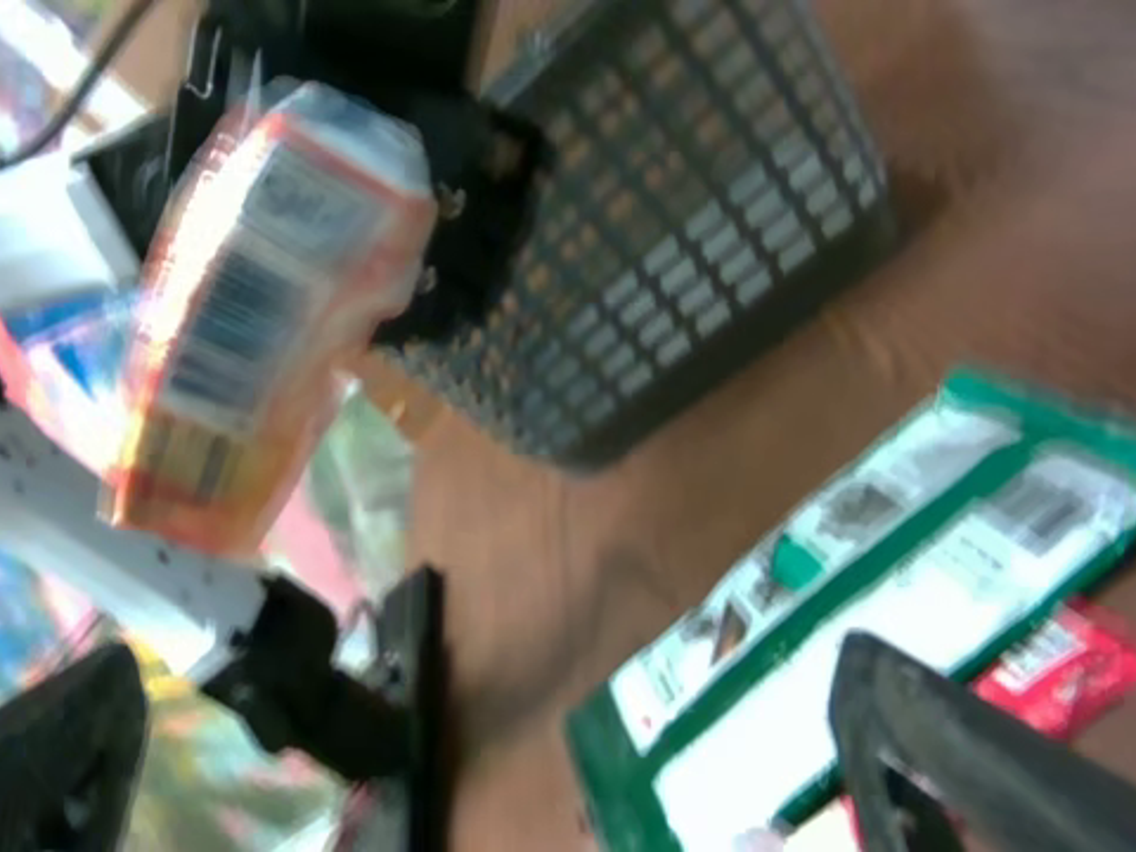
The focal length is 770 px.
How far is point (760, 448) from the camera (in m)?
0.512
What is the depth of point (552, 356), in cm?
57.3
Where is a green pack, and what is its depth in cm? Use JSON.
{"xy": [992, 505], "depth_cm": 33.9}
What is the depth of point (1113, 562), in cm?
30.3
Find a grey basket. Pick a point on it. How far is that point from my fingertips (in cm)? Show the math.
Where the fingertips would meet: pixel (471, 704), depth ≈ 9.5 cm
Grey basket: pixel (713, 214), depth ≈ 52.5 cm
Ahead = object depth - fingertip depth = 52.5 - 9.5 = 43.0 cm
Right of the fingertips ≈ 16.5 cm
Down from the fingertips ≈ -17.7 cm
Total distance = √(ahead² + right² + down²) = √(43.0² + 16.5² + (-17.7)²) = 49.3 cm
